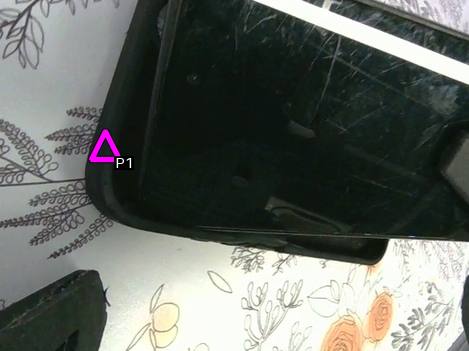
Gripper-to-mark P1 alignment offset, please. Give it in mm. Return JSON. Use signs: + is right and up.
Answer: {"right_mm": -45, "up_mm": 33}
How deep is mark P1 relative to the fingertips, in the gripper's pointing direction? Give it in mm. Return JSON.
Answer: {"value_mm": 15}
